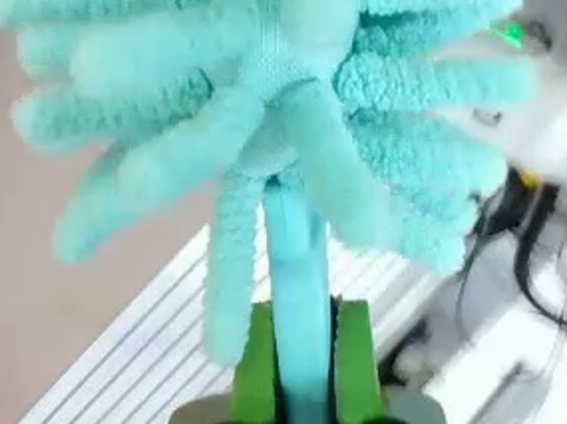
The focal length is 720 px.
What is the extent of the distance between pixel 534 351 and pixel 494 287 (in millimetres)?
143

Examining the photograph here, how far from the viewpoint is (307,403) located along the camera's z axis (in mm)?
128

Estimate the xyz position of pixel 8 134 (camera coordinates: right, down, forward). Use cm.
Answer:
(-19.3, -5.3, 48.1)

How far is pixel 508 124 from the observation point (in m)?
0.666

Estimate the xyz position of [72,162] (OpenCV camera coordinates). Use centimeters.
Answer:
(-15.5, -3.5, 51.4)

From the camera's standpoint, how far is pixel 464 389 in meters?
0.998

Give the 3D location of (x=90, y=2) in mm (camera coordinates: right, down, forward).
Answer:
(-31, -33, 110)

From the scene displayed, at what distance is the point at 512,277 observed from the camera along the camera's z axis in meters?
0.980

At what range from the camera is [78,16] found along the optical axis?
11.1 cm

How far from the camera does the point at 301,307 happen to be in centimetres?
12.3

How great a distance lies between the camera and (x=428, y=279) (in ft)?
3.237

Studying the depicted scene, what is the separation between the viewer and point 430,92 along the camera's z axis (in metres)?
0.120

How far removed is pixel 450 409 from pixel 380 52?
96.5 centimetres

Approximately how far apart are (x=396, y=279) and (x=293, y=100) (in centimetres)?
86.9

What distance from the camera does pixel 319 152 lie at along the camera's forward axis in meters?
0.107

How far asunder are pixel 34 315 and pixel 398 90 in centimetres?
50.1
